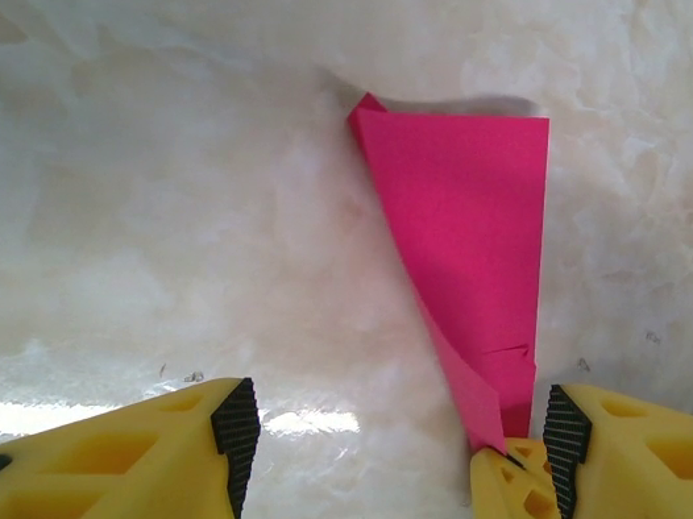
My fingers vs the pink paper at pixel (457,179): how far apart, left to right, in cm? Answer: Right by 2 cm.
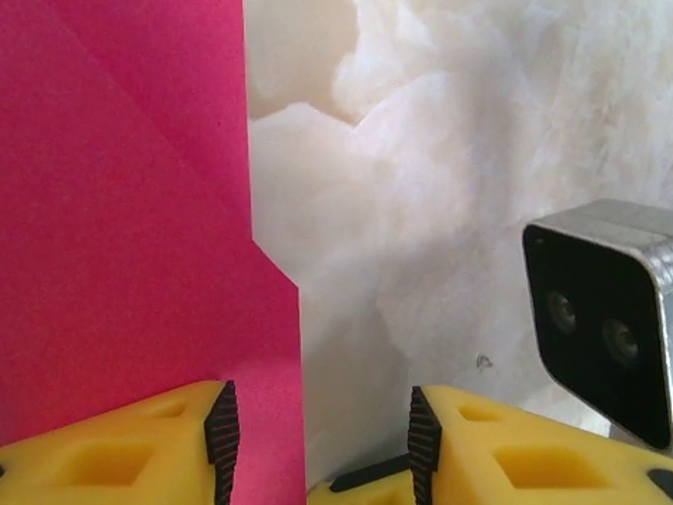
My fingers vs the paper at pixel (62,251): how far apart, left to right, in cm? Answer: Left by 4 cm.
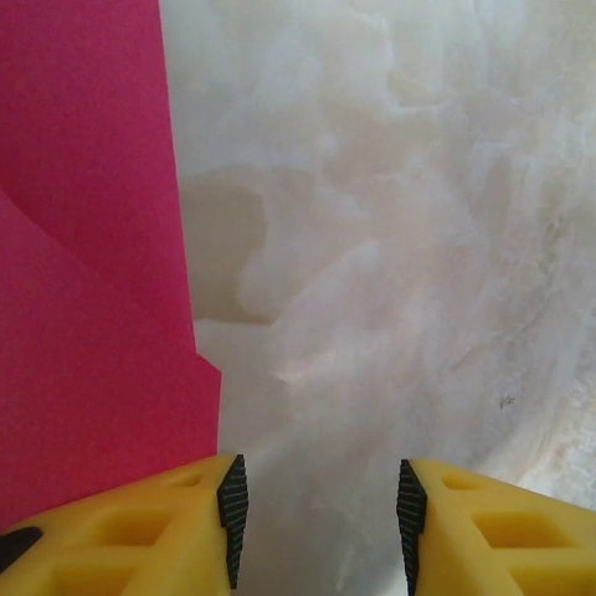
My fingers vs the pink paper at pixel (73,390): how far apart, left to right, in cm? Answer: Left by 3 cm.
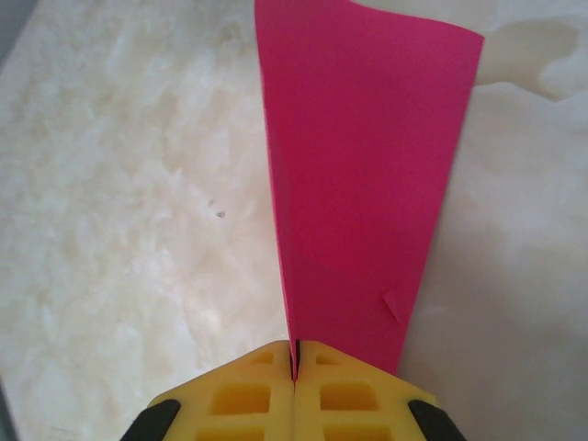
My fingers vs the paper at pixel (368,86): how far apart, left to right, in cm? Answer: Right by 3 cm.
